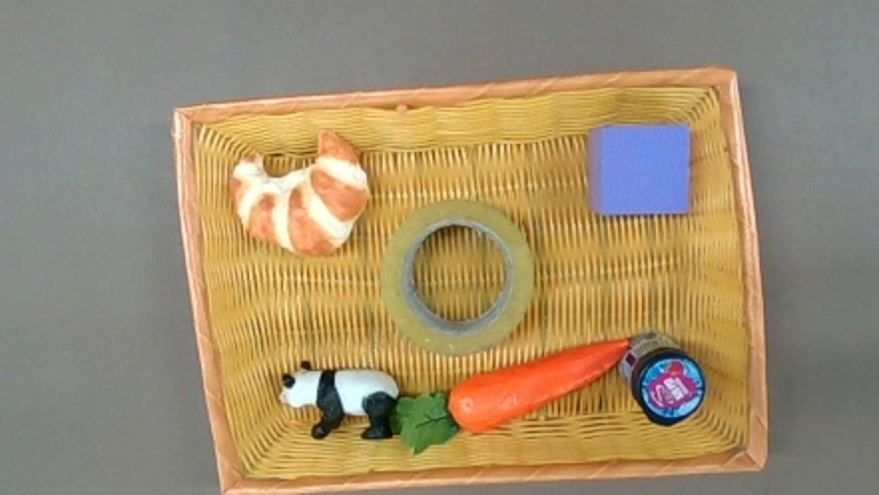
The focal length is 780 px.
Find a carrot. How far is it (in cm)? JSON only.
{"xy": [501, 396], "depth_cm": 57.8}
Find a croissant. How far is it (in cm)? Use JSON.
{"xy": [307, 208], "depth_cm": 55.5}
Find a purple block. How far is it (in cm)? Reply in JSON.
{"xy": [638, 162], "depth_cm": 53.0}
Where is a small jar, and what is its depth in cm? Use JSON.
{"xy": [660, 376], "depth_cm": 51.5}
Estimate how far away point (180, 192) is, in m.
0.542
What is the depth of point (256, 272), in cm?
60.0
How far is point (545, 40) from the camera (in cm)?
59.0
